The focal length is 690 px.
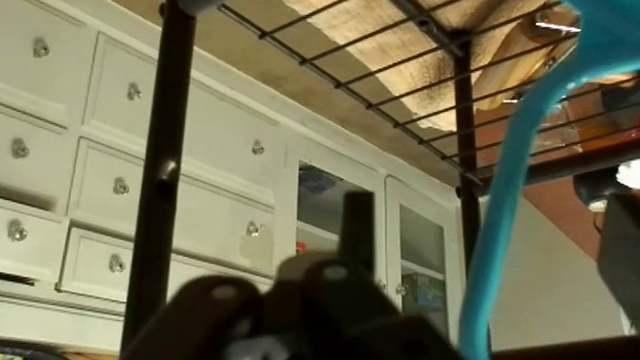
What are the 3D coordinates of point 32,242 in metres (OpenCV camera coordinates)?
(-0.588, 0.126, 1.474)

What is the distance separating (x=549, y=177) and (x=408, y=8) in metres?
0.160

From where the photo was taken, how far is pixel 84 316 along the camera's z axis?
1.557m

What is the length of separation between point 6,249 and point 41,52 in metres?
0.482

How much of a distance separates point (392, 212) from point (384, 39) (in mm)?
2156

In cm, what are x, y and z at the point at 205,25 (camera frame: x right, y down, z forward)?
(-30.9, -42.3, 190.2)

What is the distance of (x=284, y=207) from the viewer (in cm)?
215.7

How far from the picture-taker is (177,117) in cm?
29.3

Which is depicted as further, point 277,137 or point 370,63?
point 277,137

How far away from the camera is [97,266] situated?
1.604 meters

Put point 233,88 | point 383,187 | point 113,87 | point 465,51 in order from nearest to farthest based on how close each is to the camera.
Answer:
1. point 465,51
2. point 113,87
3. point 233,88
4. point 383,187

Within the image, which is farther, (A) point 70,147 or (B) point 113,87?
(B) point 113,87

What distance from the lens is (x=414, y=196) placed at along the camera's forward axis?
2830 millimetres

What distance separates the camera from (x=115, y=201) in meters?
1.689

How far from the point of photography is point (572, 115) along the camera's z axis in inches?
25.90

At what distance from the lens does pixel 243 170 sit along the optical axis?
205.5 centimetres

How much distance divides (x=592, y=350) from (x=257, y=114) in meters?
2.023
